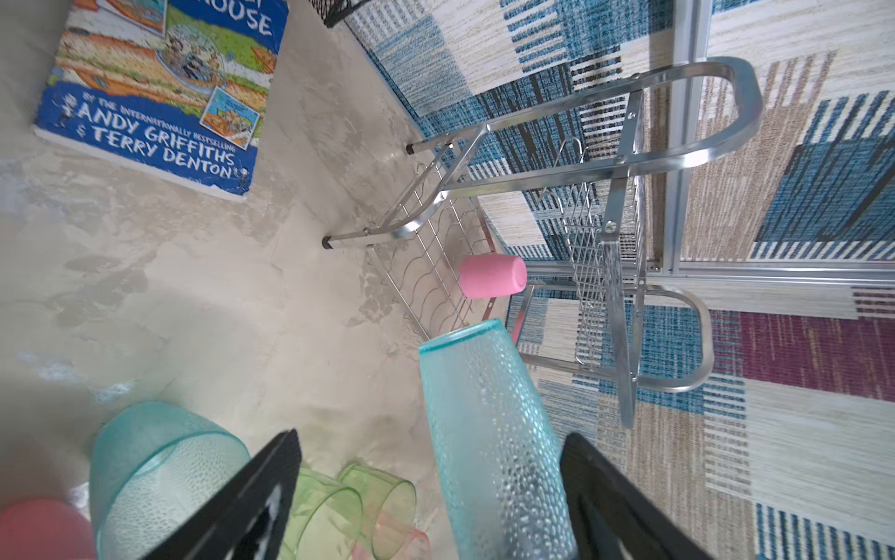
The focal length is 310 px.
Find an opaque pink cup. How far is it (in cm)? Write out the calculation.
Location: (492, 275)
Opposite edges: (459, 276), (527, 274)
Apparent span = √((527 − 459)² + (276 − 274)²) = 68 px
Actual span ≈ 11.9 cm
Distance from the camera = focal length × actual span ÷ apparent span = 310 × 11.9 ÷ 68 = 54.2 cm
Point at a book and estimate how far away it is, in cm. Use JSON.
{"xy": [156, 90], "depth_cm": 25.0}
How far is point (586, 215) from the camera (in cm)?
70.4
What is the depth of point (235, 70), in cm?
29.1
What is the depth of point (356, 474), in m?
0.428
